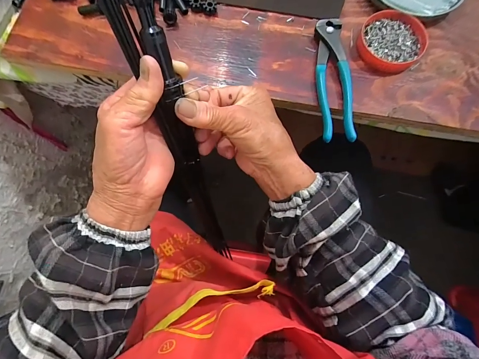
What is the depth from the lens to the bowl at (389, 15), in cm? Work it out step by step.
Opposite edges: (356, 41), (428, 41)
Real size across the view ≈ 9.3 cm
Size in the image = 428 − 356 = 72 px
Focal length ≈ 260 px
Distance from the camera = focal length × real size / size in the image = 260 × 9.3 / 72 = 33.6 cm
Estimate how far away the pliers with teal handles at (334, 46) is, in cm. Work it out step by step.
Opposite edges: (337, 18), (348, 141)
Real size across the view ≈ 15.3 cm
Size in the image = √((348 − 337)² + (141 − 18)²) = 123 px
Distance from the camera = focal length × real size / size in the image = 260 × 15.3 / 123 = 32.3 cm
